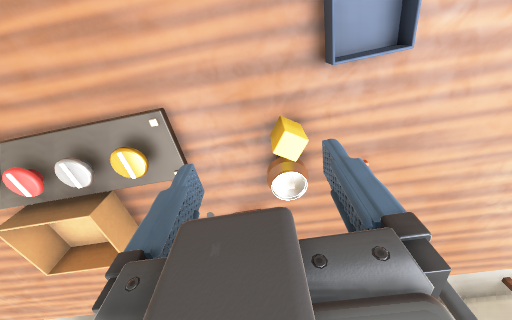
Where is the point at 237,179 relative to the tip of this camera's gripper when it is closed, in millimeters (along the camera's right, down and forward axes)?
(-30, 23, 155)

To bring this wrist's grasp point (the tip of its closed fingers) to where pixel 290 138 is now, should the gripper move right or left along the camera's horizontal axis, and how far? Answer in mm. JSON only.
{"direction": "right", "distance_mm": 35}

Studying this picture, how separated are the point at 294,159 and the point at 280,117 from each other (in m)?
0.057

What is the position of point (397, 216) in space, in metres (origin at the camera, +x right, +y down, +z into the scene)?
(0.054, 0.022, 0.080)

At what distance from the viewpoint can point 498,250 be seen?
1.316 feet

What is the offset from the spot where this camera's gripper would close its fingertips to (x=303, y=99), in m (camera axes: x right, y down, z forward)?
(0.055, -0.079, 0.094)

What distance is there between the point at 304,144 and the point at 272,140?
4.2cm

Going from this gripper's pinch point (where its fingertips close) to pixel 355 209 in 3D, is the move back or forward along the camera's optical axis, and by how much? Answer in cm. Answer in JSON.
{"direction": "back", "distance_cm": 6.6}

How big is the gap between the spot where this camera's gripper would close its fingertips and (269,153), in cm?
13.4

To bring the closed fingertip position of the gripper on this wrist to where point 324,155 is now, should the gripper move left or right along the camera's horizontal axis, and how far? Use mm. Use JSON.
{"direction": "right", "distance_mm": 46}

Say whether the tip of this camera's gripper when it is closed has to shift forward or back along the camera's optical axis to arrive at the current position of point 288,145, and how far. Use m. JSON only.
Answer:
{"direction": "forward", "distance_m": 0.070}

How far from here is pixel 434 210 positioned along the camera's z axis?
0.347 m

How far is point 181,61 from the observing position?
0.231 metres

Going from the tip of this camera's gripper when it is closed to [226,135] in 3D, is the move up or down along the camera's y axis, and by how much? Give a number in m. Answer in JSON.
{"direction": "up", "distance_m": 0.038}

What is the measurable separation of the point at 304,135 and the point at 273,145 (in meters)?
0.036

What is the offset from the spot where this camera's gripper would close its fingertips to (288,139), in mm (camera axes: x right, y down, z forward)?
(33, -28, 66)

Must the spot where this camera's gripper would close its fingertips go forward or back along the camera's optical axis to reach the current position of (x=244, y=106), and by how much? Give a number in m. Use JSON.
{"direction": "forward", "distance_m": 0.098}

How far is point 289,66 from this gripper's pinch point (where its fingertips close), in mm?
138

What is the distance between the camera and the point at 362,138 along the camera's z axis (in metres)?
0.279

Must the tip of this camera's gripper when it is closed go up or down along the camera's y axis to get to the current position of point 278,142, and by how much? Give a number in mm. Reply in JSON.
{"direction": "up", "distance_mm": 25}
